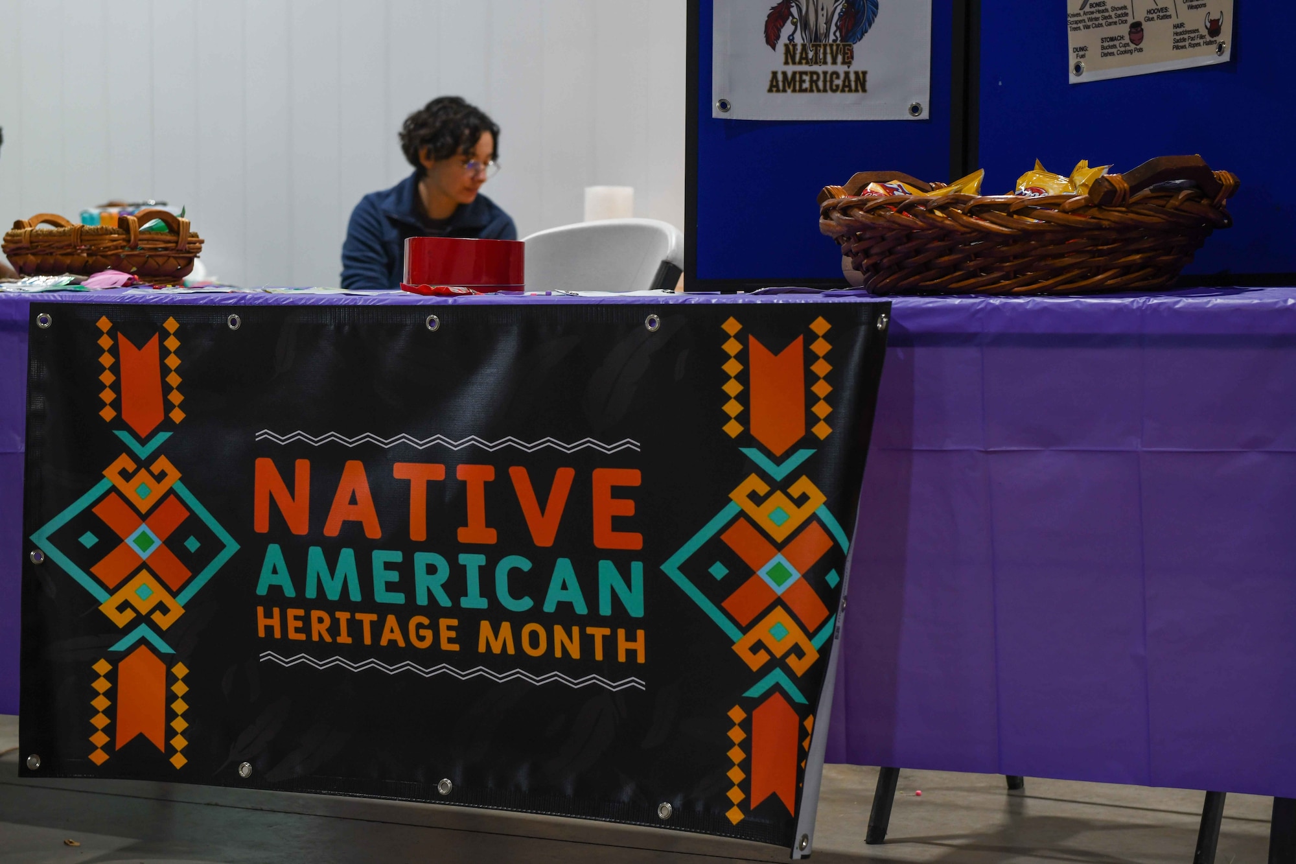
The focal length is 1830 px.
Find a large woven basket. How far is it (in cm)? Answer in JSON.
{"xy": [1029, 231], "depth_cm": 245.3}
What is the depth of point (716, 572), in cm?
250.7
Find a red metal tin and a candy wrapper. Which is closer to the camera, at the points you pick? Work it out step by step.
Red metal tin: at (464, 264), depth ≈ 281.0 cm
Candy wrapper: at (1057, 181), depth ≈ 254.2 cm
Comparison: 254.2 < 281.0
Closer to the camera: candy wrapper
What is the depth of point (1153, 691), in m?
2.453
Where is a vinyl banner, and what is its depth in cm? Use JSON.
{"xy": [448, 551], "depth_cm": 259.8}
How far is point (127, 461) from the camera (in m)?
2.714
